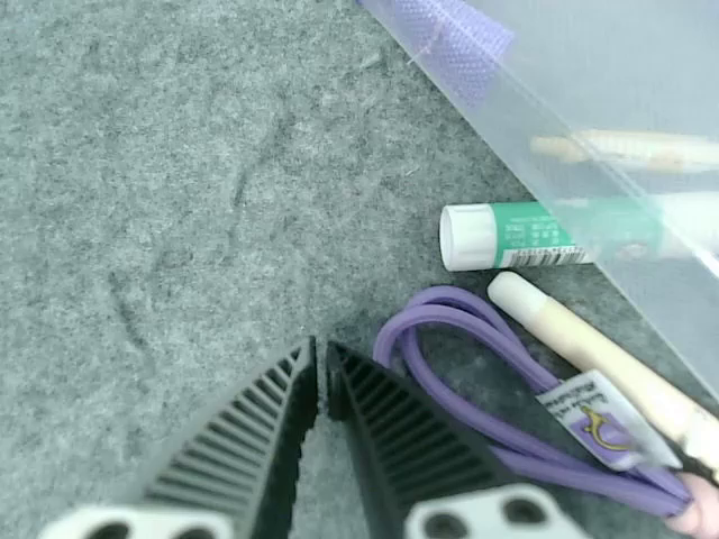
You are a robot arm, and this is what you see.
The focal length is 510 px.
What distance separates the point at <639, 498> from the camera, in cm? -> Approximately 13.4 cm
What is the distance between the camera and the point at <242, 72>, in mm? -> Approximately 183 mm
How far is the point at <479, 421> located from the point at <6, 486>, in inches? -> Approximately 5.5 in
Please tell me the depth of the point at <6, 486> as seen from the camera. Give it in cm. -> Approximately 14.8 cm
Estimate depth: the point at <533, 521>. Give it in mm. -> Approximately 71 mm
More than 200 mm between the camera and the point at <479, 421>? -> Nope
